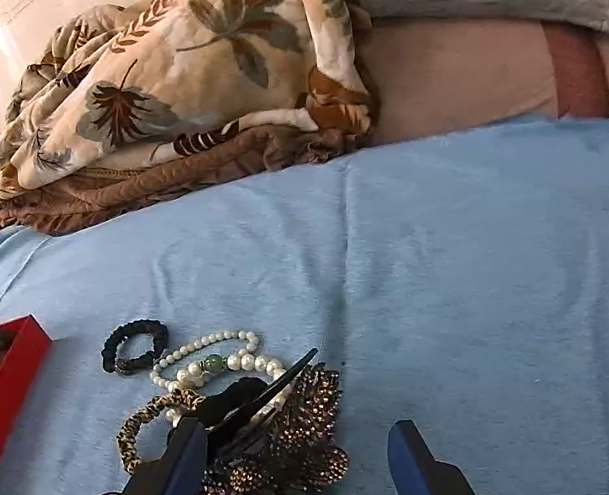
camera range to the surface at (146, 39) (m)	0.42
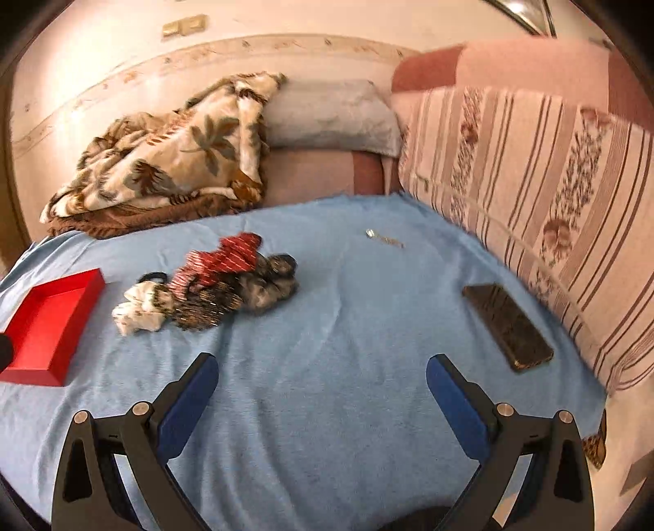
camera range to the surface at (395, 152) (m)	0.61
